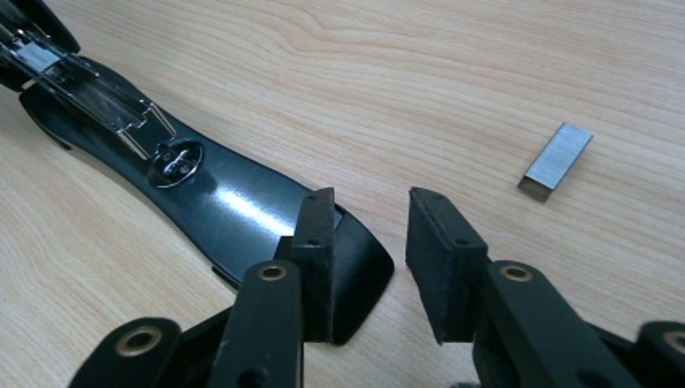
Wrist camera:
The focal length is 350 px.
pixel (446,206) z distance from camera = 3.5 in
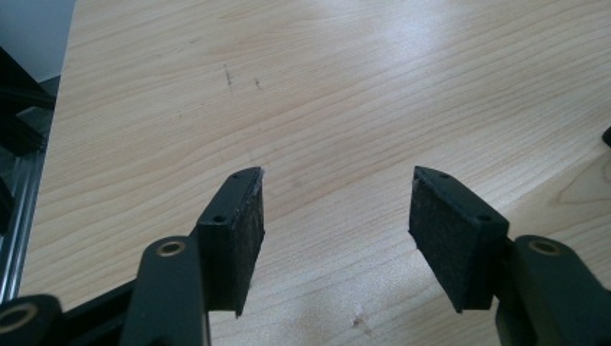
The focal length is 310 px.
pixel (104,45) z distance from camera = 12.6 in
